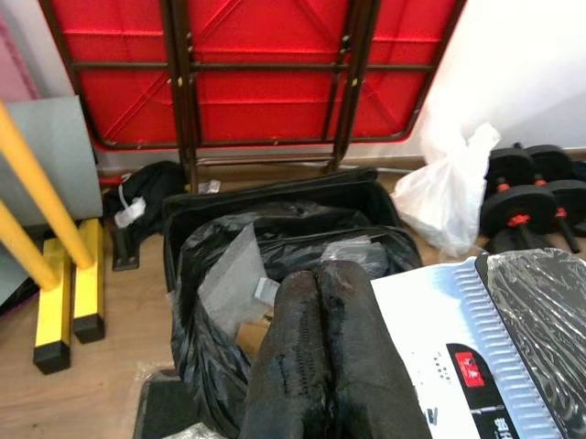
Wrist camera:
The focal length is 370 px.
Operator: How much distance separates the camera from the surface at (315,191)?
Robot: Somewhere near 75.3 cm.
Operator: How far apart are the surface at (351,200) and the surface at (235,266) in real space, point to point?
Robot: They're about 29.8 cm apart.
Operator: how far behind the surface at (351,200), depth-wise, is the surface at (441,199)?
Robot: By about 22.5 cm.
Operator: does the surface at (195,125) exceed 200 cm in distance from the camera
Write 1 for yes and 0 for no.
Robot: 0
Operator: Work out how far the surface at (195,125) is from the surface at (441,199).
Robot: ~67.4 cm
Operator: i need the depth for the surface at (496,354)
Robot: I'd say 26.8 cm.
